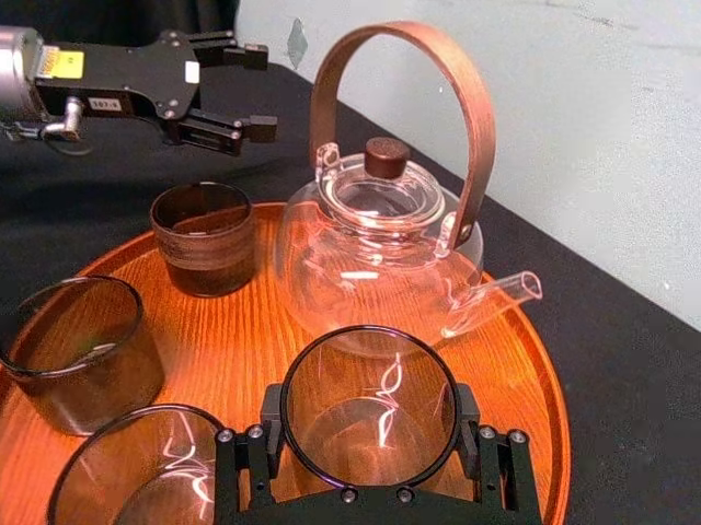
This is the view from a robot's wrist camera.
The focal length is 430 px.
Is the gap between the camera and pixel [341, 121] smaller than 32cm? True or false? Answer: false
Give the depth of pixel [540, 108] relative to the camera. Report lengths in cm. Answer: about 40cm
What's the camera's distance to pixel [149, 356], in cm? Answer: about 24cm
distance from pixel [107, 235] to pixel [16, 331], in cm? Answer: about 17cm
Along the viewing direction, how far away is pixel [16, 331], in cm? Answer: about 22cm
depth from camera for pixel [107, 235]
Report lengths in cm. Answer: about 37cm
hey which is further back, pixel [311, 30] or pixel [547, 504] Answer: pixel [311, 30]
